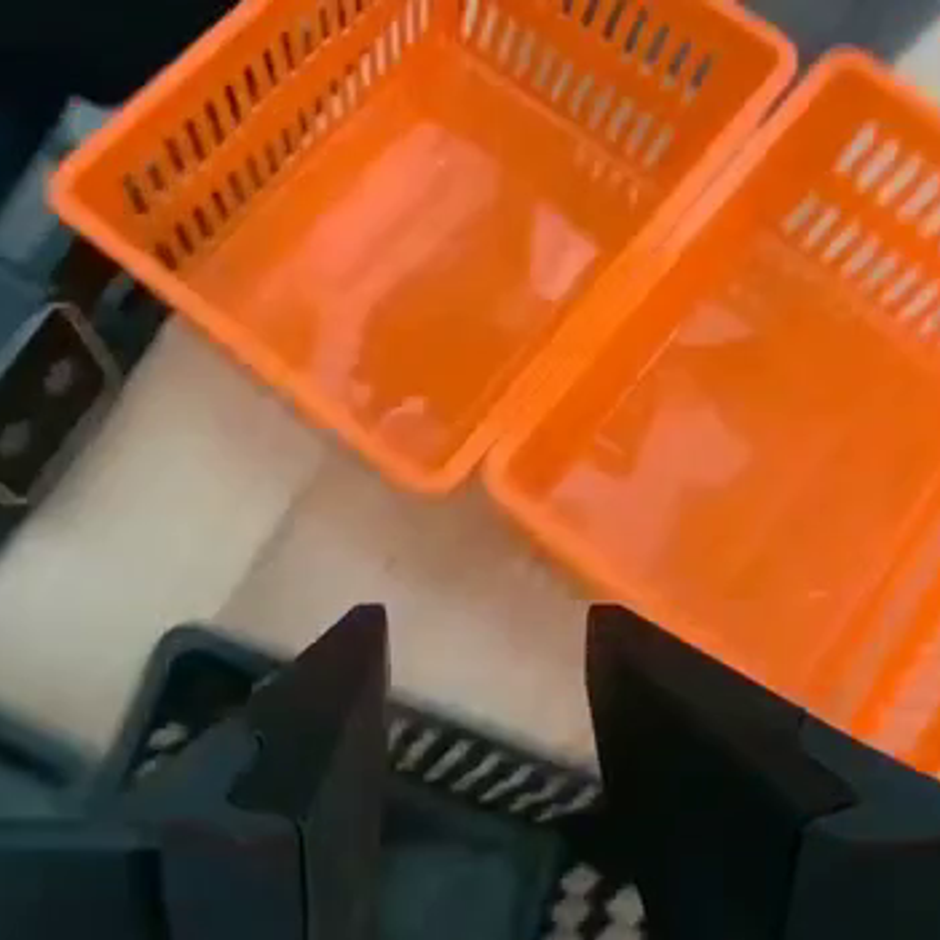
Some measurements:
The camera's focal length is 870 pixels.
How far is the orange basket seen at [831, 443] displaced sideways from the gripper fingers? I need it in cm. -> right by 11
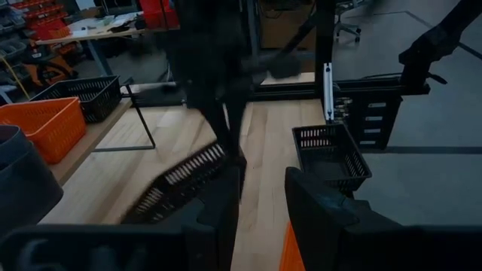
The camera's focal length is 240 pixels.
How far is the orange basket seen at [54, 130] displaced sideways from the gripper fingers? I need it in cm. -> left by 31
